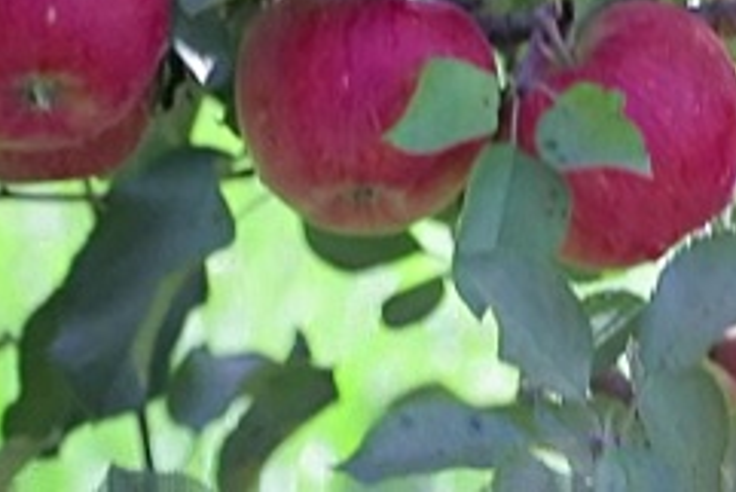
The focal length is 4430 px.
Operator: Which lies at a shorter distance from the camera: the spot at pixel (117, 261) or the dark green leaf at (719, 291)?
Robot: the dark green leaf at (719, 291)
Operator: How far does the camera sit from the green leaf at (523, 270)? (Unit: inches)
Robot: Looks like 52.0in.
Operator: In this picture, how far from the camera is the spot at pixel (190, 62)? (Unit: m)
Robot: Somewhere near 1.450m.
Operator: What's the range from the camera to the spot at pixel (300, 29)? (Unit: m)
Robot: Depth: 1.420m.
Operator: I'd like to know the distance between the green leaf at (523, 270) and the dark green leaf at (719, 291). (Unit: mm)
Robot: Around 76mm, point to point.
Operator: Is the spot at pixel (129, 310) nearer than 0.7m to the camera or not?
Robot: No
